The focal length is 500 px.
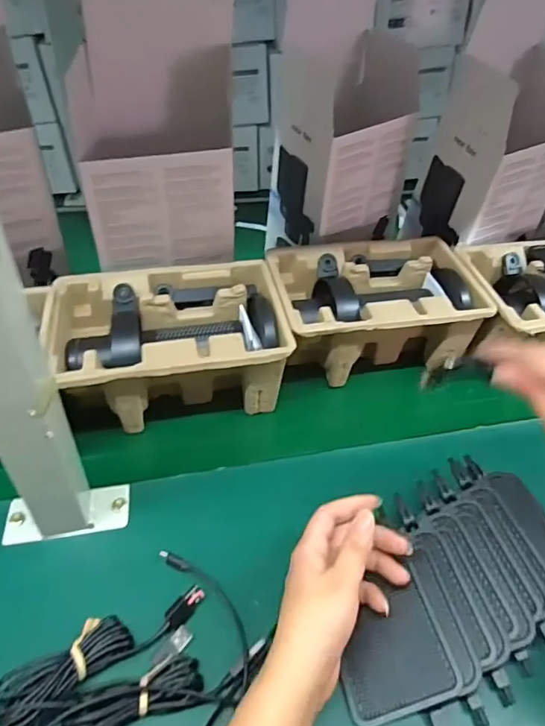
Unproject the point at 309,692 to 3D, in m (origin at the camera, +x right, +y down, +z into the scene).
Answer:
(0.022, 0.194, 0.327)

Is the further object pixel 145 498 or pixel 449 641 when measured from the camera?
pixel 145 498

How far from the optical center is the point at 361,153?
0.557 metres

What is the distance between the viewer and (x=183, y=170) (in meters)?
0.491

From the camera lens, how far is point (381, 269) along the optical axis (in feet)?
1.966

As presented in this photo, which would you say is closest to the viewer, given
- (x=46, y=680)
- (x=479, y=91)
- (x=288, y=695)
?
(x=288, y=695)

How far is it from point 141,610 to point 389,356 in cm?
37.7

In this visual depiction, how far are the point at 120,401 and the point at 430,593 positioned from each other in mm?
309

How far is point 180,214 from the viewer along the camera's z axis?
52.0 cm

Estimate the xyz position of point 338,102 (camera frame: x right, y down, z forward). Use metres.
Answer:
(0.091, -0.357, 0.650)

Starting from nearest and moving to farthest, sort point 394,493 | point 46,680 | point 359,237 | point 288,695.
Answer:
point 288,695 → point 46,680 → point 394,493 → point 359,237

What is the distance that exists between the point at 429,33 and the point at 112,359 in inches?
26.82

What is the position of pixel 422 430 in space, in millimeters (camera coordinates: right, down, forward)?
(178, 77, 610)

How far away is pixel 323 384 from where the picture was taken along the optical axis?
601mm

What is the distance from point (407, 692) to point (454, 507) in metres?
0.145

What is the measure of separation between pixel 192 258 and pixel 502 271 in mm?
373

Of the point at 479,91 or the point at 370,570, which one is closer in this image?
the point at 370,570

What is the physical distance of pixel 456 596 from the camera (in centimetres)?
41.1

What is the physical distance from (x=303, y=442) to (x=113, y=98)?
0.439 metres

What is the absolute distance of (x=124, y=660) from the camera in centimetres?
38.9

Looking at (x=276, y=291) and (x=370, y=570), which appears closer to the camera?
(x=370, y=570)

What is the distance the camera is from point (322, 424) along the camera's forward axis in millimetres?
605

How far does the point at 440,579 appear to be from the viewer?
419 millimetres
